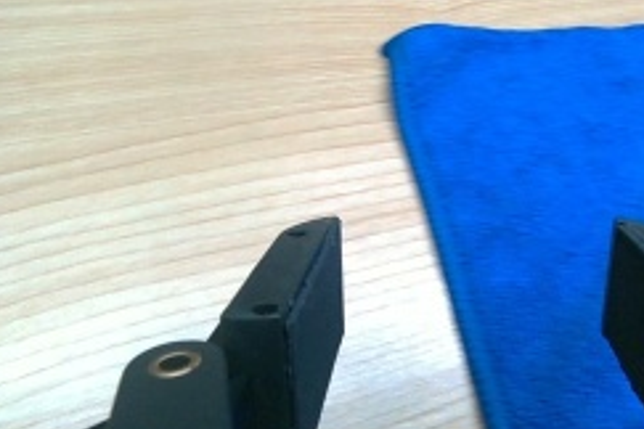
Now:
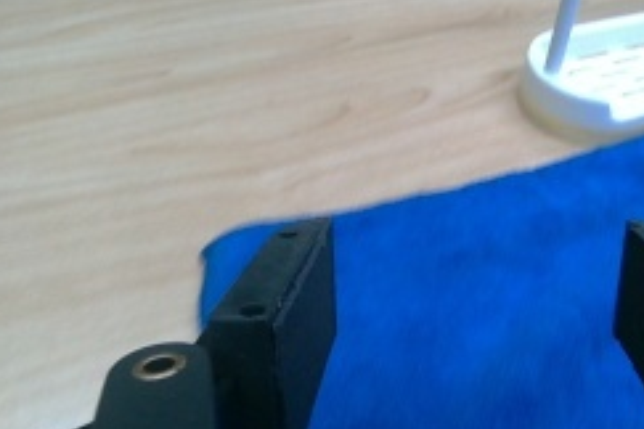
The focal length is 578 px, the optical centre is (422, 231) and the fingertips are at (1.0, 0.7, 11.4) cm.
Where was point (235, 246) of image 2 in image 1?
[419, 41]
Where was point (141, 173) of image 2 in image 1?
out of view
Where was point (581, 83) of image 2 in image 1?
out of view
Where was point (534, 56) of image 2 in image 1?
out of view
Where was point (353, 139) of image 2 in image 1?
out of view
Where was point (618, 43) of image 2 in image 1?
out of view
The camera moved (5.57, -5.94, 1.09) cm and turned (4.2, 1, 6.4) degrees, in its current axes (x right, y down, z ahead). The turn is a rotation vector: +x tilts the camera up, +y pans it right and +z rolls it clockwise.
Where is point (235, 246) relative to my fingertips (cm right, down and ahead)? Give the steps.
Same point in image 1: (419, 41)
Lens distortion: small
With the camera's turn undone = (419, 41) rotated by (-4.2, -1, -6.4) degrees = (391, 89)
Disparity in y = 89 - 246 = -157 px
Pixels from centre = 89 - 231 = -142 px
Depth = (focal length · move down - pixels from centre · move ahead) / disparity = (578 · (-5.94) - (-142) · 1.09) / (-157) = (-3433.32 - (-154.78)) / (-157) = -3278.54 / (-157) = 20.9 cm
Right of the camera = (x - centre x) · depth / focal length = (235 - 422) · 20.9 / 578 = -6.8 cm
Down from the camera = (y - centre y) · depth / focal length = (246 - 231) · 20.9 / 578 = 0.5 cm
From the fingertips = (right, down, depth) - fingertips = (-6.8, 0.5, 20.9) - (1.0, 0.7, 11.4) = (-7.8, -0.2, 9.5) cm
Is that point where the fingertips would close? no
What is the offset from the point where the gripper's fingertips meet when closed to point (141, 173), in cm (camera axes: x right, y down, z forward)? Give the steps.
Same point in image 1: out of view, so can't triangulate
Estimated depth ≈ 24.1 cm
Right of the camera = (x - centre x) · depth / focal length = (141 - 422) · 24.1 / 578 = -11.7 cm
Down from the camera = (y - centre y) · depth / focal length = (173 - 231) · 24.1 / 578 = -2.4 cm
From the fingertips = (right, down, depth) - fingertips = (-11.7, -2.4, 24.1) - (1.0, 0.7, 11.4) = (-12.7, -3.1, 12.7) cm
Is that point where the fingertips would close? no
